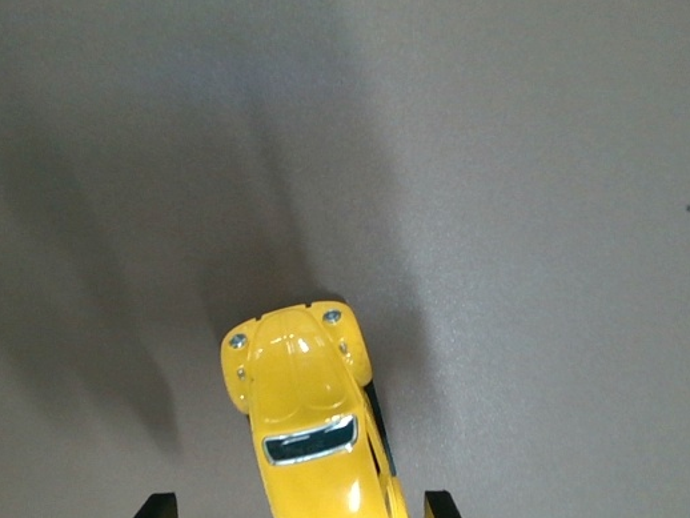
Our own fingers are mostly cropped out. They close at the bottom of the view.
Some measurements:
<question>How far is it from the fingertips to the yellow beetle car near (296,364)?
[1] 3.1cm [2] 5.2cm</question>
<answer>2</answer>
